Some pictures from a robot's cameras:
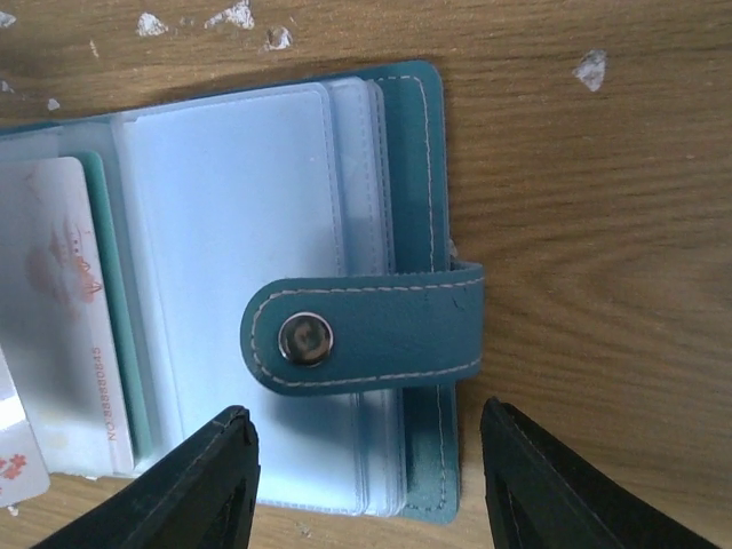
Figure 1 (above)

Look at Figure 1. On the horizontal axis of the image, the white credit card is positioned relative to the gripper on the left.
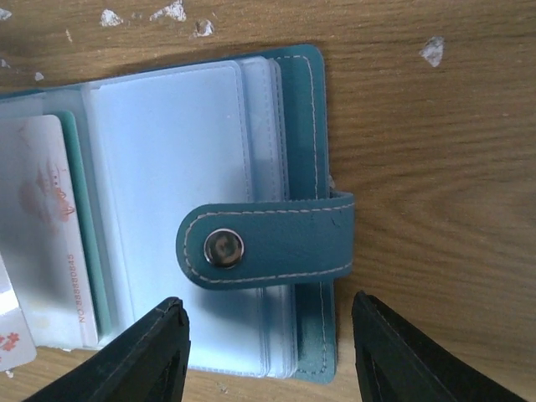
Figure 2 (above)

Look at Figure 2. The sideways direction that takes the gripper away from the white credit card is right.
